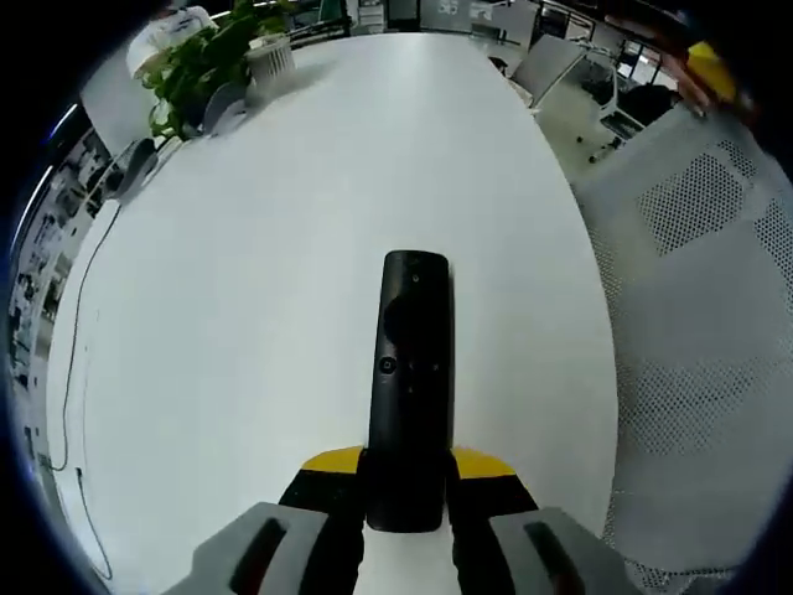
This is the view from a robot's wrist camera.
Let me know whether the black remote control exceeds 6 centimeters in width.
nope
how far is it the small round button @ x=387, y=365 to the black remote control @ x=405, y=453
[centimetres] Roughly is fine. Reply in plain English.
The direct distance between the small round button @ x=387, y=365 and the black remote control @ x=405, y=453 works out to 4 centimeters.
I want to know how far the black remote control is from the camera. [centimetres] Roughly is fine. Reply in plain English.
Looking through the camera, the black remote control is about 10 centimeters away.
How far from the camera would you say the small round button @ x=387, y=365 is? [centimetres] Roughly is fine. Reply in plain English.
In camera coordinates, the small round button @ x=387, y=365 has a depth of 12 centimeters.
